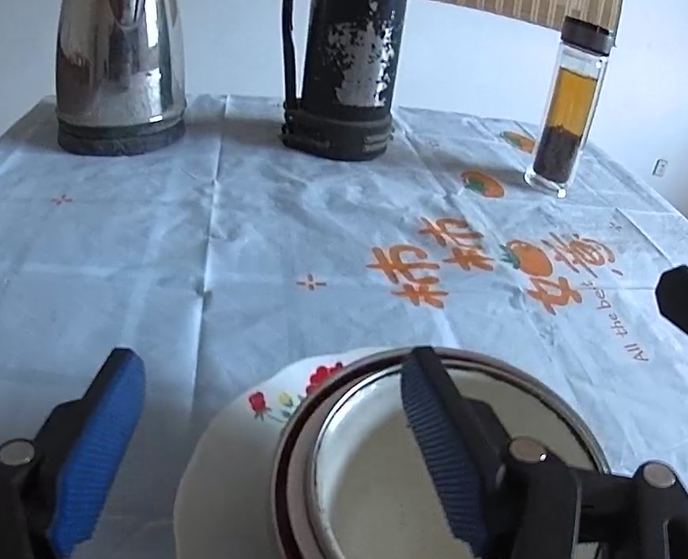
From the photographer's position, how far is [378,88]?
50.5 centimetres

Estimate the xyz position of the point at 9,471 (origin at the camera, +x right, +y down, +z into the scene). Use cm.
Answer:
(-5.6, 3.6, 6.4)

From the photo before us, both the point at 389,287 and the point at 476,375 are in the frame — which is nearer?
the point at 476,375

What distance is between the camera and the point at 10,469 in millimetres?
65

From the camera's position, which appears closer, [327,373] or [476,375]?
[476,375]

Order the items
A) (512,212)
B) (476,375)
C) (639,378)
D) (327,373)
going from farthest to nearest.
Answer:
(512,212) > (639,378) > (327,373) > (476,375)

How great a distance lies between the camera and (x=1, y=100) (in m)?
1.548

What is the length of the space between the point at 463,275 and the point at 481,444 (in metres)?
0.316

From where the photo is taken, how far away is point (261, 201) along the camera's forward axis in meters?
0.439

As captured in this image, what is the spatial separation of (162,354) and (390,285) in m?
0.177

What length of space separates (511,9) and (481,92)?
1.277 feet

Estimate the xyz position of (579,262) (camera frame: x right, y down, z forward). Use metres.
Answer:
(0.238, -0.012, 0.445)

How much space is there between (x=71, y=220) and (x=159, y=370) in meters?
0.191

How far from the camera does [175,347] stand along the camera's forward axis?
282mm

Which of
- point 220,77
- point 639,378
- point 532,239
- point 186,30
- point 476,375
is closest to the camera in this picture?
point 476,375

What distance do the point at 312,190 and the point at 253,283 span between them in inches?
6.24

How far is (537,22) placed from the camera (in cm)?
172.0

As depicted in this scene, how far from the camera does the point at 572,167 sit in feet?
1.843

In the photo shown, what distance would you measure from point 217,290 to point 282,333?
60 millimetres

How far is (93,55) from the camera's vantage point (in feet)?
1.375

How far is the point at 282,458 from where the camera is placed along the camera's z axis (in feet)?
0.472

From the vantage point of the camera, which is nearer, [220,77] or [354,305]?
[354,305]

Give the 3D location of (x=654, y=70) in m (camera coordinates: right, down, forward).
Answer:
(1.603, -0.966, 1.887)
